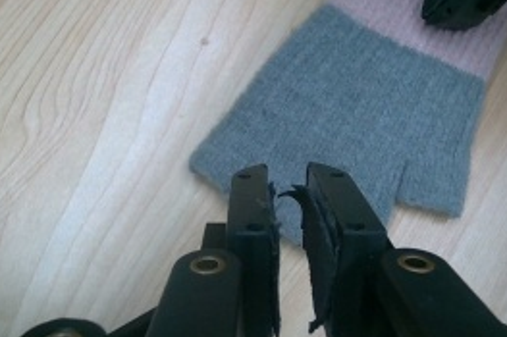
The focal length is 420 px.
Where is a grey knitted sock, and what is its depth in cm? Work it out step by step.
Pixel: (359, 103)
Endpoints: (263, 69), (474, 123)
Apparent span = √((474 - 263)² + (123 - 69)²) = 218 px
Real span ≈ 10.4 cm
Distance from the camera = focal length · real span / apparent span = 420 · 10.4 / 218 = 20.0 cm
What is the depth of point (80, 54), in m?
0.205
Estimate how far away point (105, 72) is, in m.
0.203
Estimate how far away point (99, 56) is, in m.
0.204
